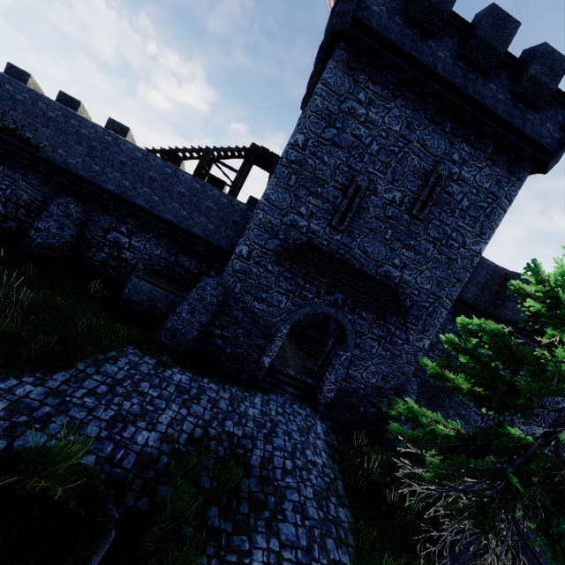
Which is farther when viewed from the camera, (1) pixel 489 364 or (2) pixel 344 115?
(2) pixel 344 115

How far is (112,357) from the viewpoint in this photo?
8.66 metres

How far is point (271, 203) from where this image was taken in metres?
11.5

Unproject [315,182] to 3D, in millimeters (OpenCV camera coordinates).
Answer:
(1353, -4096, 11547)

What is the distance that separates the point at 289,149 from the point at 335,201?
2787 mm

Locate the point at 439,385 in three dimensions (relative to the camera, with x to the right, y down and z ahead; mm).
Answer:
(9170, 6018, 16531)

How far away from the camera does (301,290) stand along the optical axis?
12188 mm

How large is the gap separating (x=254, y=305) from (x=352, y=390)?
6.08m

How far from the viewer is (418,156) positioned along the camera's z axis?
11.7 m

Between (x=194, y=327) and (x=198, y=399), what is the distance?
314 cm

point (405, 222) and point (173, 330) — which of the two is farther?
point (405, 222)

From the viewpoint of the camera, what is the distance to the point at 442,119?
11.6 m

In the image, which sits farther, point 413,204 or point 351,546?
point 413,204

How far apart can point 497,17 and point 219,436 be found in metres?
17.1

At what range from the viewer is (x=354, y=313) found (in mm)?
12547

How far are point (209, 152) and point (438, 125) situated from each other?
10734 mm

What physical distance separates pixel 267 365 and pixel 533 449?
355 inches

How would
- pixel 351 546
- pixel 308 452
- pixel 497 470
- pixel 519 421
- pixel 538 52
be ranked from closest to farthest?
pixel 497 470 < pixel 351 546 < pixel 308 452 < pixel 538 52 < pixel 519 421

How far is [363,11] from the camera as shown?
10.3m

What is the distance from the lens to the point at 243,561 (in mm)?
5273

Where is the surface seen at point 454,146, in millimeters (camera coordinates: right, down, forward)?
(7170, -5659, 11797)

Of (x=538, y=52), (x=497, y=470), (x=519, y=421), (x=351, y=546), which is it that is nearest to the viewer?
(x=497, y=470)

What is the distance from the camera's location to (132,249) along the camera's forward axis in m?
14.8
